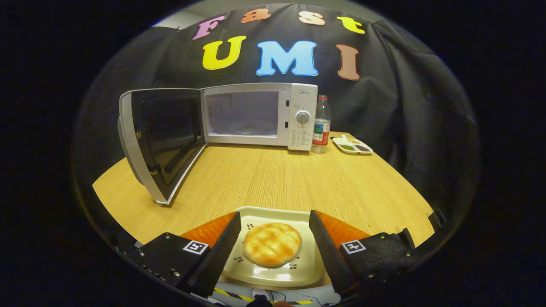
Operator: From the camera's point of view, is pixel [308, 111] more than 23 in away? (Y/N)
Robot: N
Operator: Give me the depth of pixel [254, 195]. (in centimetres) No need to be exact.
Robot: about 28 cm
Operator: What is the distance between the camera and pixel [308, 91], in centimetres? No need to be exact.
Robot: about 34 cm
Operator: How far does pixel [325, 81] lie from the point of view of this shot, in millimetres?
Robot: about 622 mm
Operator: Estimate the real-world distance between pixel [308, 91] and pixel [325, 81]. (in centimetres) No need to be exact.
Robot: about 43 cm
